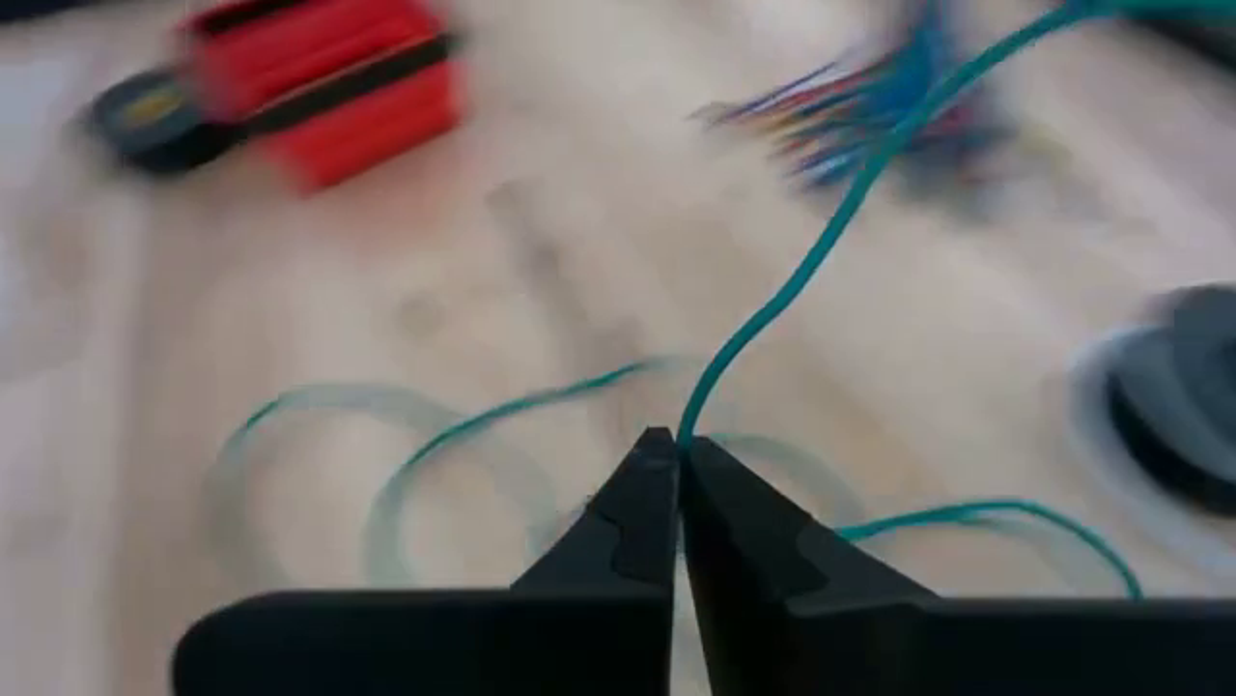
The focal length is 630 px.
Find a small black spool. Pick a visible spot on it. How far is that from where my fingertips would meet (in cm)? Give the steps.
Where the fingertips would meet: pixel (681, 458), depth ≈ 10.9 cm
Small black spool: pixel (157, 128), depth ≈ 31.4 cm
Forward = object depth − fingertip depth = 31.4 − 10.9 = 20.5 cm
Right of the fingertips ≈ -24.7 cm
Down from the fingertips ≈ -13.2 cm
Straight-line distance = √(forward² + right² + down²) = √(20.5² + (-24.7)² + (-13.2)²) = 34.7 cm
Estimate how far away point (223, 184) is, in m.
0.315
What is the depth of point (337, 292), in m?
0.267
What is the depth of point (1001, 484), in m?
0.201
